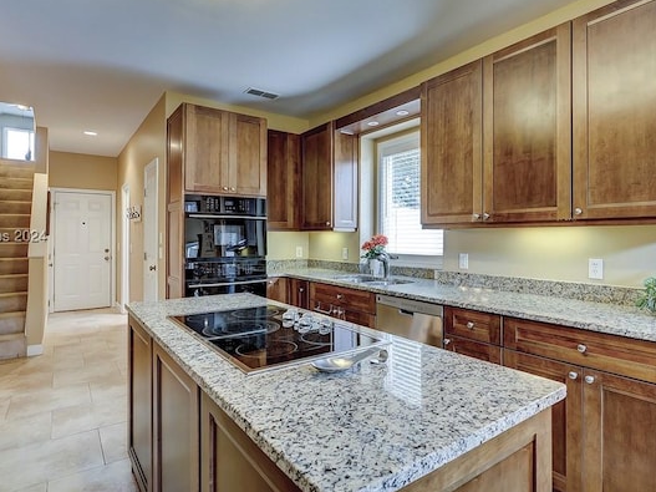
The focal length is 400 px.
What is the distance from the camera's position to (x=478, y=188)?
2.52m

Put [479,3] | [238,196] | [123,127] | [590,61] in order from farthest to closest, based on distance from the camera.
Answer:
[123,127], [238,196], [479,3], [590,61]

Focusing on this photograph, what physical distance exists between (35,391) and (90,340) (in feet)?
5.52

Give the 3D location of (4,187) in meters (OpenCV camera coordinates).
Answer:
(-4.40, -0.80, 5.74)

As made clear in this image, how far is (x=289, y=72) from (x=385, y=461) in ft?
11.1

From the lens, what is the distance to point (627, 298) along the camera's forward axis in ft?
6.91

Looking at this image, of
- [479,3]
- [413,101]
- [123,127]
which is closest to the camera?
[479,3]

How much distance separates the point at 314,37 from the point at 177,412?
2526 millimetres

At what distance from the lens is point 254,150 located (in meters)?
3.84

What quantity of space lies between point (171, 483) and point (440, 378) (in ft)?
3.59

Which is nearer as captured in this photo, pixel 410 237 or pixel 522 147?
pixel 522 147

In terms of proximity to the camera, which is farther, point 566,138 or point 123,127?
point 123,127

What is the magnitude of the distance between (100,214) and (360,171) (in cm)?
539

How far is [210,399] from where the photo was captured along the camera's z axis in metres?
1.11

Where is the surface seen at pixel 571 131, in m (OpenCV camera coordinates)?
(1.29, -0.61, 2.06)

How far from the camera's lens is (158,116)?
4.30 m

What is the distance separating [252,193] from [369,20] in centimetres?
186

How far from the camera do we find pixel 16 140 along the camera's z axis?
7.50 metres

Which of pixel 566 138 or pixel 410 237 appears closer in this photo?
pixel 566 138

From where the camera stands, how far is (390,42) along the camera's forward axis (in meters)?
2.88

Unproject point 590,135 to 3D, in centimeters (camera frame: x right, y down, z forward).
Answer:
(135, -57, 199)

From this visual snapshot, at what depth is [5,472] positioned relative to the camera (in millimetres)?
2354

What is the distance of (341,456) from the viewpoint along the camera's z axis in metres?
0.70
